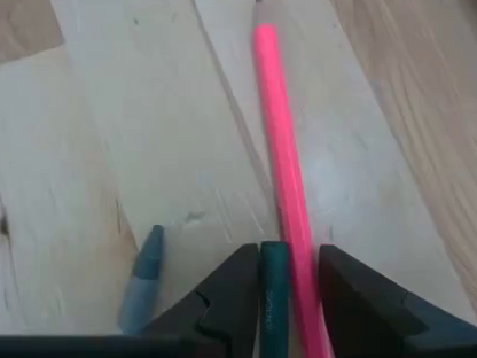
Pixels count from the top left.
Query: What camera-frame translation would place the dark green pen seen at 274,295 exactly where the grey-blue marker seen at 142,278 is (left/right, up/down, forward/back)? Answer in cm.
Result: 3.7 cm left, 0.5 cm up, 0.1 cm back
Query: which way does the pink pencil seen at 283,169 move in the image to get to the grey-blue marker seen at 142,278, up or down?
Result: down
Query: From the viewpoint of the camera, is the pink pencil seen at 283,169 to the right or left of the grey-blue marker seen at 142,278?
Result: right
